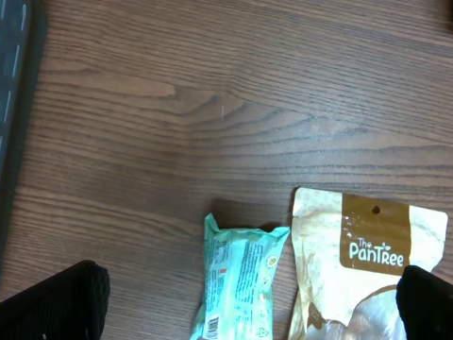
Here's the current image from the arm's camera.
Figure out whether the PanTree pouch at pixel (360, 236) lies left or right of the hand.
Pretty sure it's right.
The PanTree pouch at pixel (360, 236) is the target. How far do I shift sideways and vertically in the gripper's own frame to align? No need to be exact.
The gripper should go 10 centimetres right and 10 centimetres down.
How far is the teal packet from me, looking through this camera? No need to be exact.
Roughly 27 centimetres.
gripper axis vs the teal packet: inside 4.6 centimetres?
no
